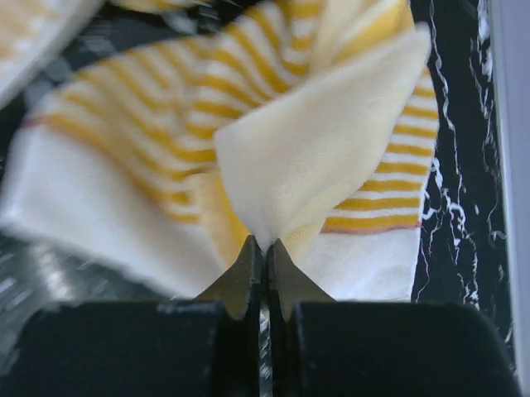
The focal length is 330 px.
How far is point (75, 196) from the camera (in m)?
0.197
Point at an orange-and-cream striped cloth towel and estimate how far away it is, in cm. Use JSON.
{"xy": [310, 99], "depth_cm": 16.9}
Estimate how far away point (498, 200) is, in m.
0.332
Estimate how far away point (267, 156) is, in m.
0.162
